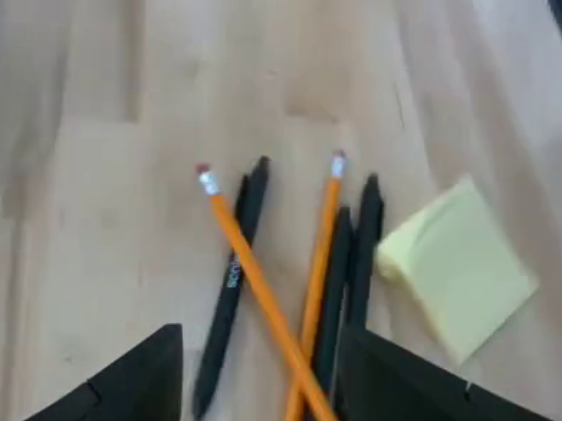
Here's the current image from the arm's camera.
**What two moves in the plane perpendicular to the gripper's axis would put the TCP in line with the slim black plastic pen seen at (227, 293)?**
left by 0.007 m, down by 0.041 m

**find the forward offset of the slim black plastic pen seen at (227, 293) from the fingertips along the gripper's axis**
0.122 m

